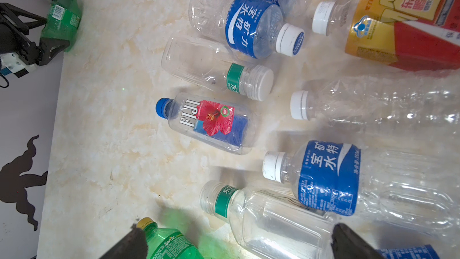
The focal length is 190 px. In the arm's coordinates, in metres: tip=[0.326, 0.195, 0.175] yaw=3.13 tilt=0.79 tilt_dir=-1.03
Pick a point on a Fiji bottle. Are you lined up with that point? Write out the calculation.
Fiji bottle: pixel (215, 122)
Where the gripper would land if lowered vertically: (298, 192)
Error right in the picture ≈ -0.088 m
Error up in the picture ≈ 0.081 m
Picture right, in the arm's axes = (cos(yaw), sin(yaw)) = (cos(3.13), sin(3.13)) = (-1.000, 0.012)
Picture up, in the arm's axes = (-sin(yaw), cos(yaw)) = (-0.012, -1.000)
Move = error right * picture right + error up * picture up = -0.088 * (-1.000, 0.012) + 0.081 * (-0.012, -1.000) = (0.087, -0.082) m
Target = tip + move = (0.326, 0.195) + (0.087, -0.082) = (0.413, 0.113) m
Length of the move = sqrt(0.087^2 + (-0.082)^2) = 0.120 m
Lined up (within 0.02 m)? 0.120 >= 0.02, so no
